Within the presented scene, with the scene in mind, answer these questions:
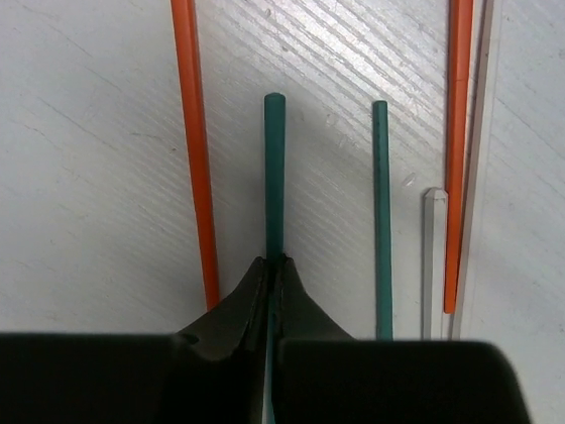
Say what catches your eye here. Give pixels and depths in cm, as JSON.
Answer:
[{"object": "table", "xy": [70, 125], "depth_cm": 13.7}]

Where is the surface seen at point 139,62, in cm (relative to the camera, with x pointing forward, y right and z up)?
(13.1, -4.7, 4.9)

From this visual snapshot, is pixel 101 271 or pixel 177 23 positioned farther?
pixel 101 271

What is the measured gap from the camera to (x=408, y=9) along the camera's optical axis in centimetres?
12.4

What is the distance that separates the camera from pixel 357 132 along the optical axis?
135 millimetres

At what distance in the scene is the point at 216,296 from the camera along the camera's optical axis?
151 mm

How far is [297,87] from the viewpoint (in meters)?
0.131

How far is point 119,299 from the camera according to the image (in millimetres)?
154

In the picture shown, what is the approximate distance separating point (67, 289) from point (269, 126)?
0.100m

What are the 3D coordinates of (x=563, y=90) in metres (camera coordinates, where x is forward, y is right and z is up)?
(0.129, 0.094, 0.041)

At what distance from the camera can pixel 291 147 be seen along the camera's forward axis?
0.448 feet

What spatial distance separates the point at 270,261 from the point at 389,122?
0.064 m

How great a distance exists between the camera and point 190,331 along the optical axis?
0.080m

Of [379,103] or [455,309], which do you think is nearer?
[379,103]

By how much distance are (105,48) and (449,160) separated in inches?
4.74

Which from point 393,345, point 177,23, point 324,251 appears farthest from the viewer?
point 324,251

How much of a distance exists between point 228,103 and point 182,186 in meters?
0.033

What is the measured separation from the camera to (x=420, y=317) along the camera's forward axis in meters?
0.153
